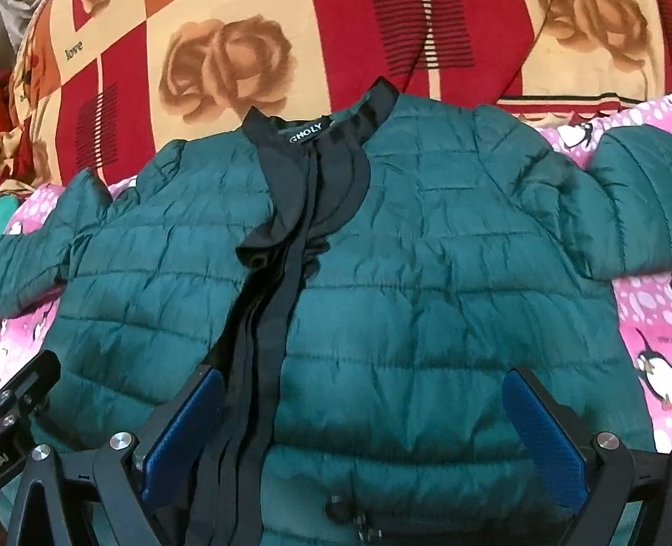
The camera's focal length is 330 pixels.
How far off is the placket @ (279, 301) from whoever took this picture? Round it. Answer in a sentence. The distance between the lens and the placket @ (279, 301) is 8 inches.
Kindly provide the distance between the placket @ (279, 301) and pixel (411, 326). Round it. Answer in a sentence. The straight-line distance between the placket @ (279, 301) and pixel (411, 326) is 3 inches.
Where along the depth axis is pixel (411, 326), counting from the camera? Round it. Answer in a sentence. From the lens, pixel (411, 326) is about 7 inches away.
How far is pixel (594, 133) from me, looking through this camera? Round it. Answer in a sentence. Relative to the camera, pixel (594, 133) sits at a depth of 11 inches.
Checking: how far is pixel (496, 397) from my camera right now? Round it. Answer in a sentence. The distance from the camera to pixel (496, 397) is 5 inches.
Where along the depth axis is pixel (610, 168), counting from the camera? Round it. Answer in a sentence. The range from the camera to pixel (610, 168) is 7 inches.
